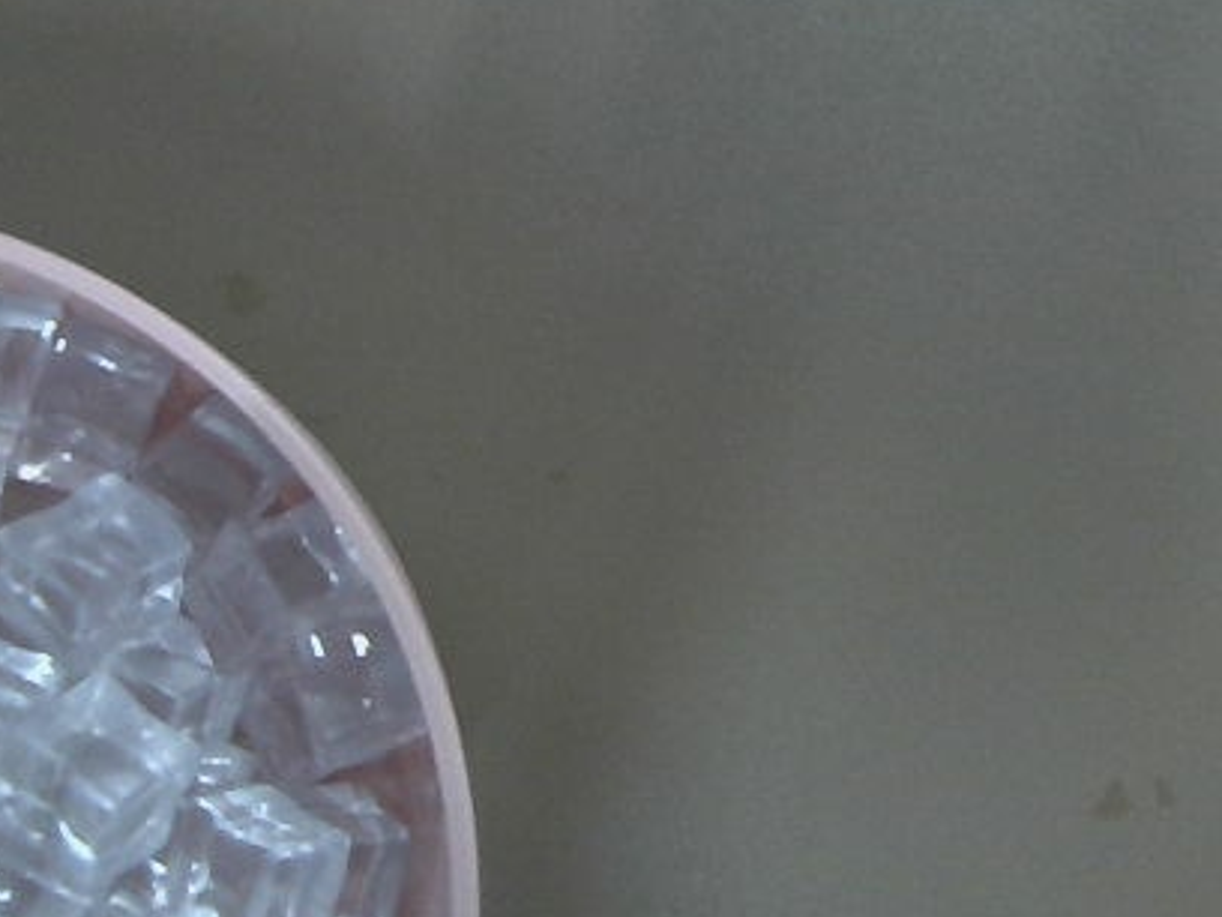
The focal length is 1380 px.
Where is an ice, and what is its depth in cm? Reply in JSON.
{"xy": [100, 388], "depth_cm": 24.1}
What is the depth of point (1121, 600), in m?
0.289
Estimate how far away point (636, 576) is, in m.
0.289
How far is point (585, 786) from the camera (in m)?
0.287
